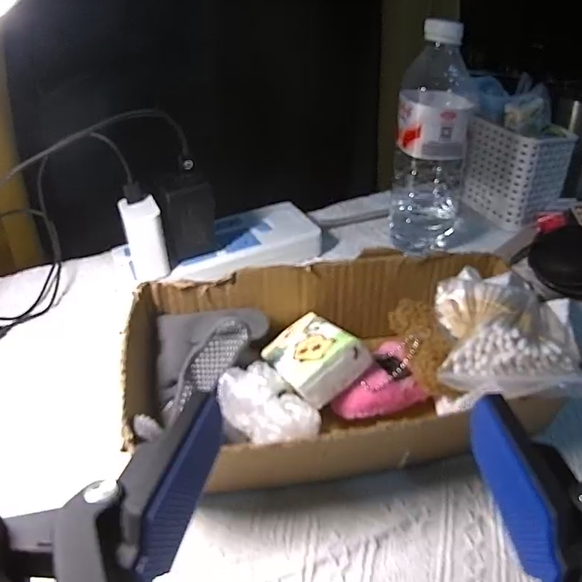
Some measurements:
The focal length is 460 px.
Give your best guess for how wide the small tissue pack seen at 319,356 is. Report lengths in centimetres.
Something like 4.7 centimetres.

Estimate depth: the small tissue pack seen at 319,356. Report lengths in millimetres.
The depth is 263 millimetres.

